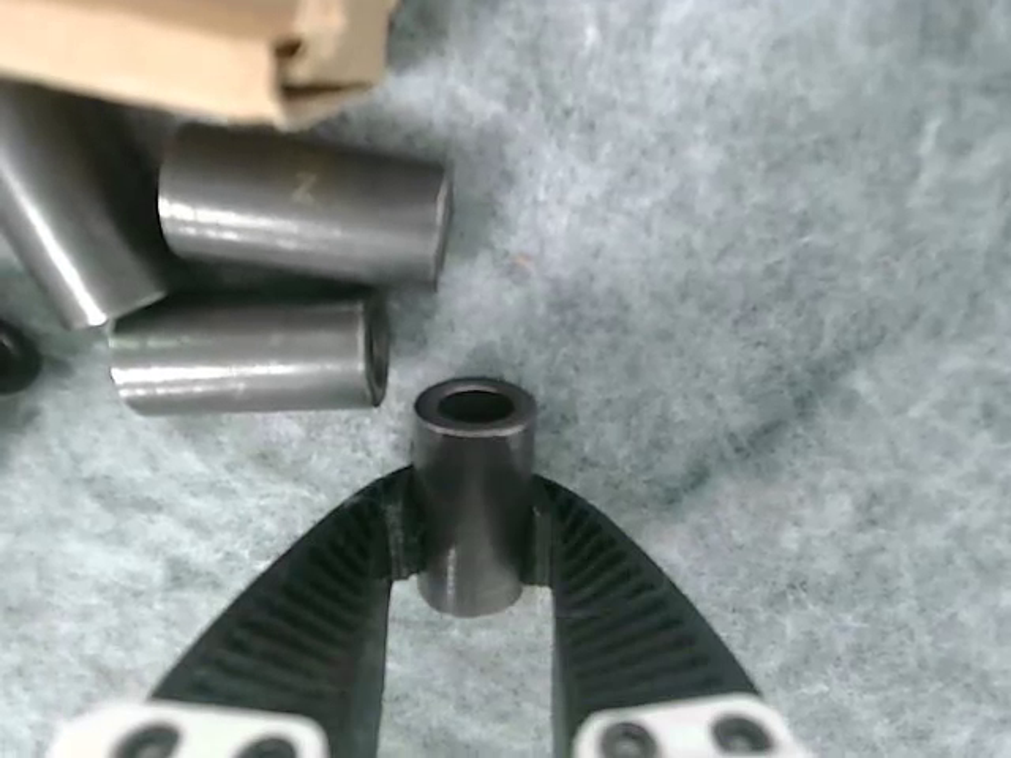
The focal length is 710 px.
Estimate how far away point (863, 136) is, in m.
0.100
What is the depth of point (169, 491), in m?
0.121
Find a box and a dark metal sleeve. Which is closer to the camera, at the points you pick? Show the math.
Box: pixel (190, 65), depth ≈ 5.6 cm
Dark metal sleeve: pixel (474, 474), depth ≈ 10.1 cm
Comparison: 5.6 < 10.1
Closer: box
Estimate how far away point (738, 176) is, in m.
0.102
